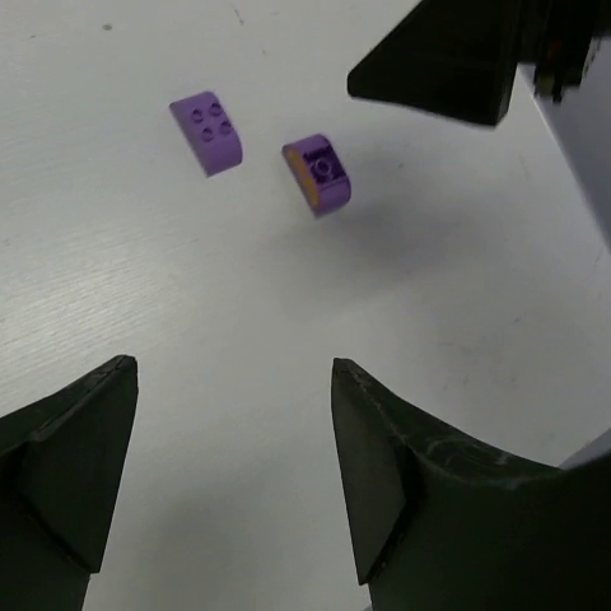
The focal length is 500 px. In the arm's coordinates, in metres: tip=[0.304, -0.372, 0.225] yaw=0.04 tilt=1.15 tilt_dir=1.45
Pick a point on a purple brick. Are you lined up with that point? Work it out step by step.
Purple brick: pixel (206, 127)
Where the gripper would land if lowered straight down: (139, 401)
Gap right in the image ≈ 0.034 m
Gap up in the image ≈ 0.198 m
Image right, in the arm's axes = (cos(yaw), sin(yaw)) = (cos(0.04), sin(0.04)) = (0.999, 0.040)
Image up, in the arm's axes = (-sin(yaw), cos(yaw)) = (-0.040, 0.999)
Move = gap right × image right + gap up × image up = 0.034 × (0.999, 0.040) + 0.198 × (-0.040, 0.999) = (0.026, 0.199) m
New position = tip + move = (0.304, -0.372) + (0.026, 0.199) = (0.330, -0.173) m
Length of the move = √(0.026² + 0.199²) = 0.201 m
Lined up (within 0.02 m)? 0.201 ≥ 0.02, so no
